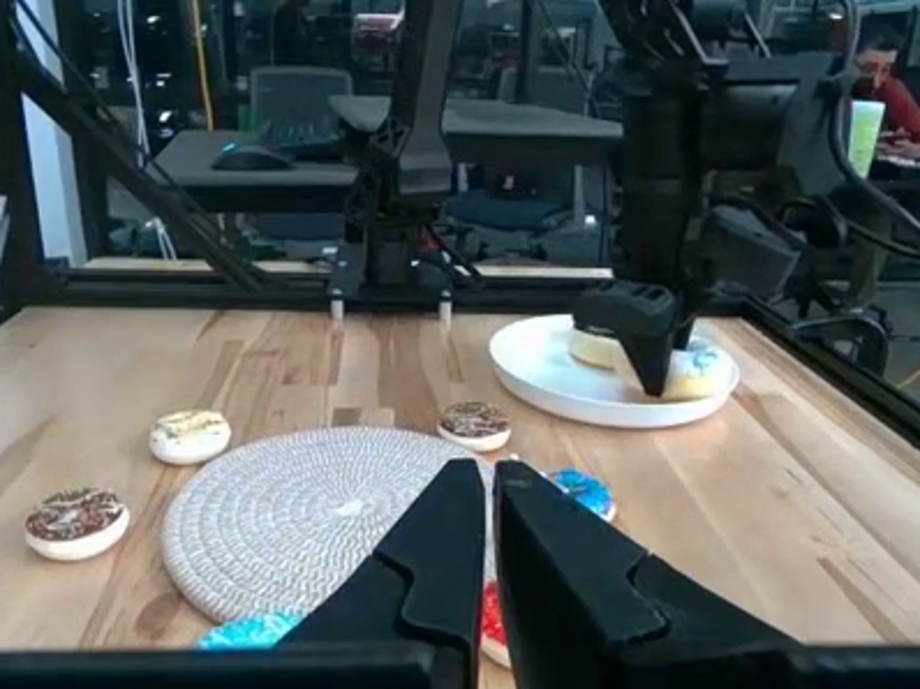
Relative to the gripper, how far over to the left or right is the donut located at [77, 521]? -> 18.8 cm to the left to line up with the donut located at [77, 521].
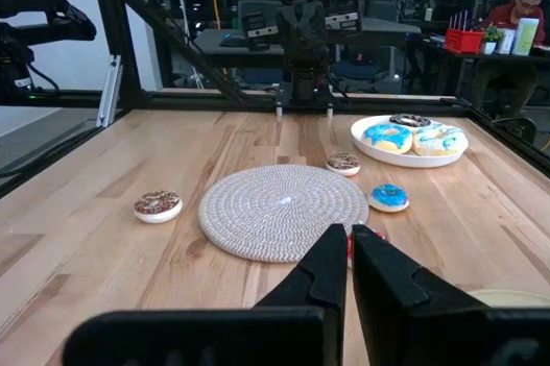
Relative to the gripper, how far over to the left or right is the brown donut located at [157, 202]? -> 19.0 cm to the left to line up with the brown donut located at [157, 202].
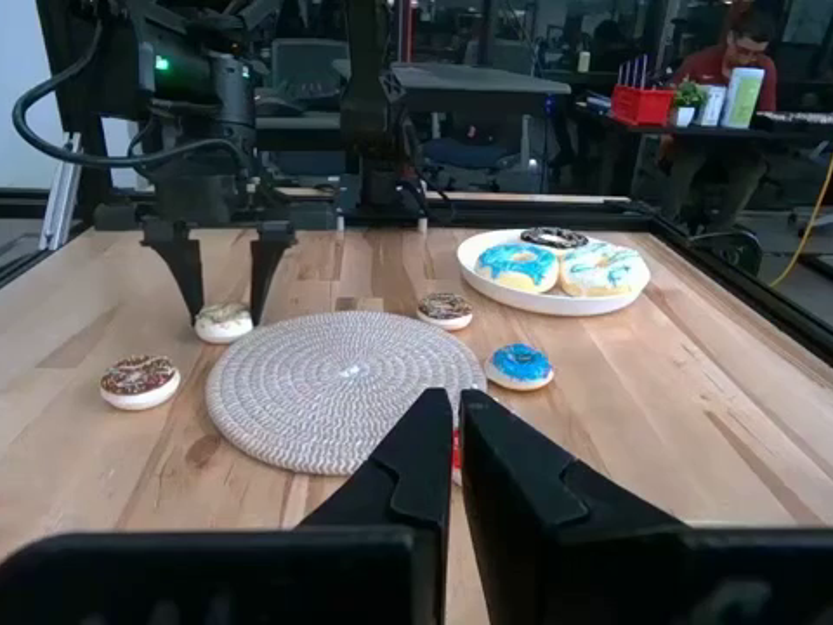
Relative to the gripper, how far over to the left or right is the donut located at [139, 382]? -> 18.9 cm to the left to line up with the donut located at [139, 382].
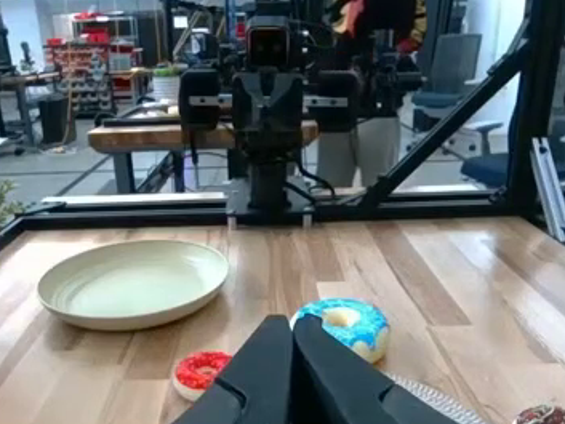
Relative to the gripper, how far over to the left or right is the blue donut? -> 7.7 cm to the right to line up with the blue donut.
